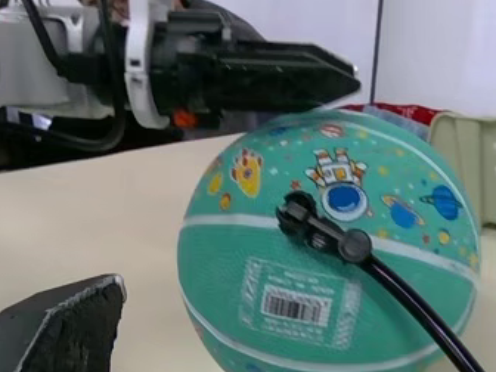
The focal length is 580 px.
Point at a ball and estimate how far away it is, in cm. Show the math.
Position in the image: (300, 326)
Endpoints: (177, 262), (479, 262)
Size in pixels = 479 - 177 = 302 px
Real size ≈ 15.3 cm
Distance = focal length * real size / size in pixels = 580 * 15.3 / 302 = 29.4 cm
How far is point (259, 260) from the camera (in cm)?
27.4
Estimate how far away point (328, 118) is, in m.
0.292
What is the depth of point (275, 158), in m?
0.278
